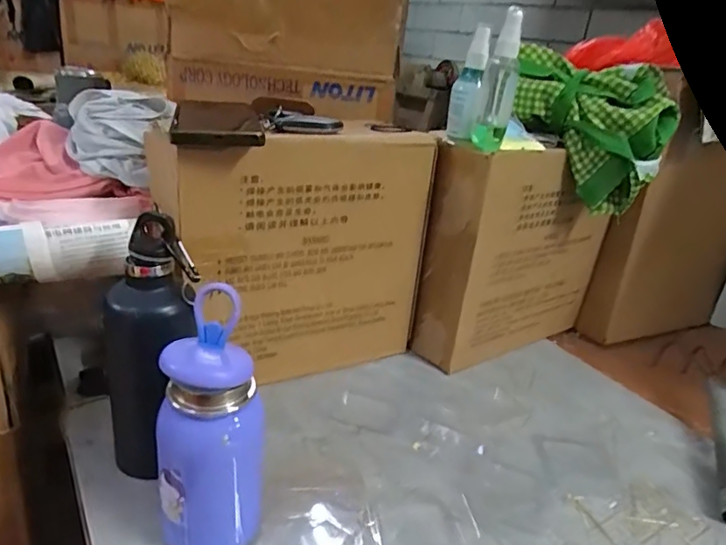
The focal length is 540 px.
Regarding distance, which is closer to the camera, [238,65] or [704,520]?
[704,520]

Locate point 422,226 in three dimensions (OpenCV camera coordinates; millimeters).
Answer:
(69, -54, 629)

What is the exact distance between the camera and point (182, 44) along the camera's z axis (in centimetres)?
75.2

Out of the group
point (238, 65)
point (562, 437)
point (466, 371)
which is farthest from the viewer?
point (238, 65)

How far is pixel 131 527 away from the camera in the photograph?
0.43 m

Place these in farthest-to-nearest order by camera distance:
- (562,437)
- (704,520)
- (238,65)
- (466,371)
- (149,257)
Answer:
(238,65), (466,371), (562,437), (704,520), (149,257)

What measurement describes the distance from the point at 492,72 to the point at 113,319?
43.8cm

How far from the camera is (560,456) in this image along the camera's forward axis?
21.94 inches

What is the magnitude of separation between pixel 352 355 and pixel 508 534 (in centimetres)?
27.3

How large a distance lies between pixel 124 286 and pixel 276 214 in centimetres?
17.2

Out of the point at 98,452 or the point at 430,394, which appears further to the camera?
the point at 430,394

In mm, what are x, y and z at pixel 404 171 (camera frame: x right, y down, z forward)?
(45, -109, 582)

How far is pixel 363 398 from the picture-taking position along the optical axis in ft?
1.98

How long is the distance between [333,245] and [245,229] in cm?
10.0

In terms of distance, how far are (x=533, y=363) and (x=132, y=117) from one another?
0.58 metres

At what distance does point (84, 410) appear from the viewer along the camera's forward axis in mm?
547

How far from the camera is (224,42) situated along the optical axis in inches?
29.19

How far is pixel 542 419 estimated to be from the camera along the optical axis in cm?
61.1

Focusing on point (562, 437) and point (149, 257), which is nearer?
point (149, 257)

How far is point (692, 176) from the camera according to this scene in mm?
754

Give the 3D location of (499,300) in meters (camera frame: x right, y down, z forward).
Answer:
(0.170, 0.035, 0.673)

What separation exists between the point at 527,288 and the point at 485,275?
0.09m

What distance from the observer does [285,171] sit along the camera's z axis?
520mm
